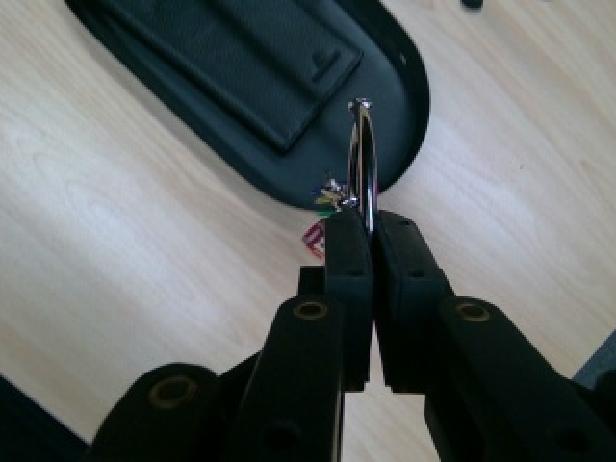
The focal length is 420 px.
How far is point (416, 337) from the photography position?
0.08 m

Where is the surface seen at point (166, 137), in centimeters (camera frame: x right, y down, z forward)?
(-10.4, -6.9, 31.5)

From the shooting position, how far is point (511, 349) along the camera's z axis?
0.06 metres

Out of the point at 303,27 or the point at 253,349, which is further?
the point at 253,349

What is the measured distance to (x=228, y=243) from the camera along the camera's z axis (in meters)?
0.32

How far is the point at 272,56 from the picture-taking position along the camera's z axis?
29.9 cm

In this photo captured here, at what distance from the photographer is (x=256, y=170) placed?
31.8 cm

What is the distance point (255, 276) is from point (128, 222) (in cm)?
10.2

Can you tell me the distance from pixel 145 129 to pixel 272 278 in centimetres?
14.4

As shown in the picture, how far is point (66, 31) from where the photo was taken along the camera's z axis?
30.8cm

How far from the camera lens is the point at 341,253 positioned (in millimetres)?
88

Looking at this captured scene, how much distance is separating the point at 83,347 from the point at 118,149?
15.1 centimetres

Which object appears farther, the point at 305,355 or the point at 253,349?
the point at 253,349

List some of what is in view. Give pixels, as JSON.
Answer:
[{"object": "key ring", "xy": [362, 160]}]

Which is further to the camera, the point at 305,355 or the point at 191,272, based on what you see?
the point at 191,272

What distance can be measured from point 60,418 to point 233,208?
0.20m

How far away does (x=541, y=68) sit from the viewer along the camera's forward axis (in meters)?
0.32

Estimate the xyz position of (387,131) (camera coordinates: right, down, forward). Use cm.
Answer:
(6.2, -7.6, 31.9)
